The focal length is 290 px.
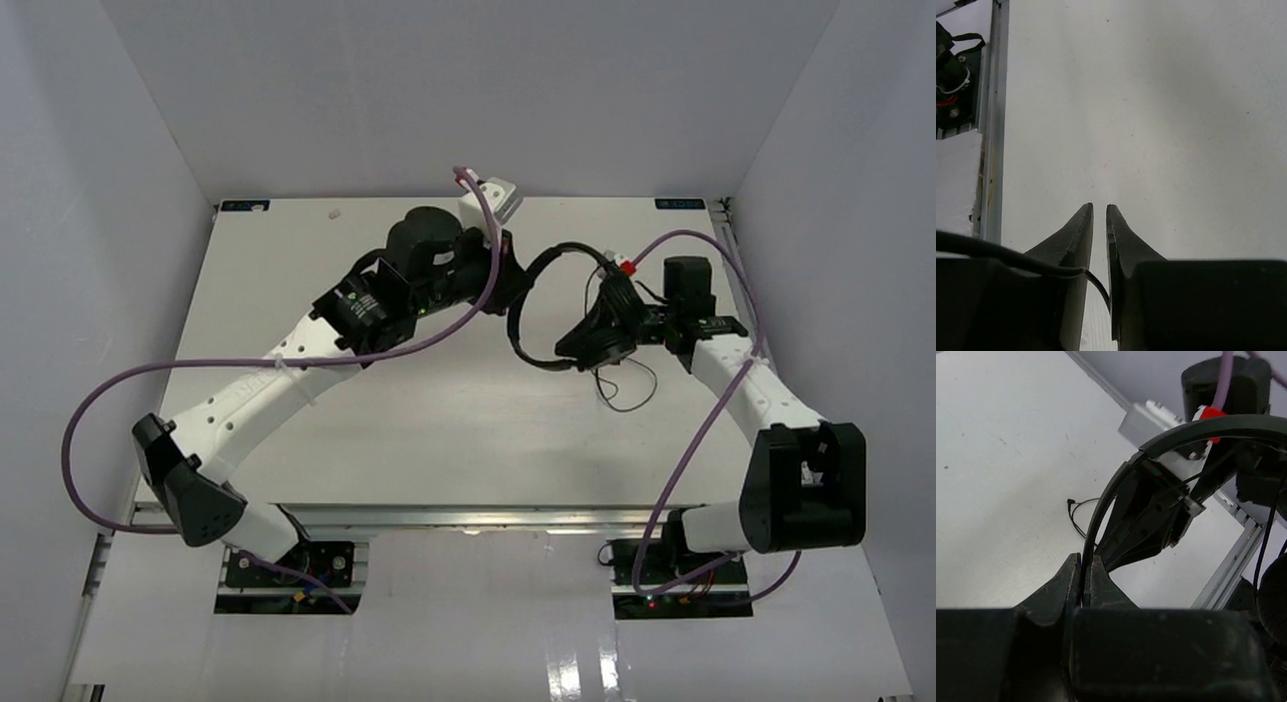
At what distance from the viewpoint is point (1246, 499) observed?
282 millimetres

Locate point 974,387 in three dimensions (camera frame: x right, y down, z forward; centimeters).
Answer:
(-27.0, -27.4, 54.9)

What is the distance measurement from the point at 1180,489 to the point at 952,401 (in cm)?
49.6

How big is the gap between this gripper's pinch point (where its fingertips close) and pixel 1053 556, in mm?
350

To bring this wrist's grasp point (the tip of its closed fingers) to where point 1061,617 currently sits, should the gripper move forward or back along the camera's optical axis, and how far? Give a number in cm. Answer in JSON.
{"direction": "back", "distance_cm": 7.7}

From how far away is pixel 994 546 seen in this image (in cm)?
45.8

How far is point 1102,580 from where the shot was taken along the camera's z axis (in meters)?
0.106

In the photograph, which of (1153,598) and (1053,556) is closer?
(1053,556)

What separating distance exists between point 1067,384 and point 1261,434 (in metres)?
0.611

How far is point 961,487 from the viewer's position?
1.550 ft

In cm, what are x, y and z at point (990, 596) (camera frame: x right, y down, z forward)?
(-18.6, 10.7, 43.0)

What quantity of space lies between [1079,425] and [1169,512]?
42.3cm

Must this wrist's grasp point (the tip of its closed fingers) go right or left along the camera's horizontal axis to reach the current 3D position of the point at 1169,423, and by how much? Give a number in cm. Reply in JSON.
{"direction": "right", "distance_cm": 5.1}

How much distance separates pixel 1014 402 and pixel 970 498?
229mm

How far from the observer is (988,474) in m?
0.497

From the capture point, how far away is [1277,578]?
17.4cm

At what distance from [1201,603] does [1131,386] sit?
0.516 metres

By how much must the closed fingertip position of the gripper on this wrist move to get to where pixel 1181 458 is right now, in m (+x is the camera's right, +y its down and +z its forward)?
(0.067, -0.071, 0.077)

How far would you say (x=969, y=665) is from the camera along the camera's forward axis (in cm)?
3.0

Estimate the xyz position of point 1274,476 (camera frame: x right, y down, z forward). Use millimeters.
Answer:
(137, -42, 247)

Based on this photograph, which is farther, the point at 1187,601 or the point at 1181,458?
the point at 1187,601

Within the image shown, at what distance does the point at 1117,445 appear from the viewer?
0.616 m

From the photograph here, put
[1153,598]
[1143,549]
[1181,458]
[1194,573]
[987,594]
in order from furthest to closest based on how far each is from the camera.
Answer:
[1194,573], [1153,598], [987,594], [1143,549], [1181,458]

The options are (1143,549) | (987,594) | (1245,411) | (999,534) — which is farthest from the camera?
(999,534)

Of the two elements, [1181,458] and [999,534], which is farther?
[999,534]

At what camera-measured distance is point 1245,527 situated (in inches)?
26.10

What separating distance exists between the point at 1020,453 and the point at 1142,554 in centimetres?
34.4
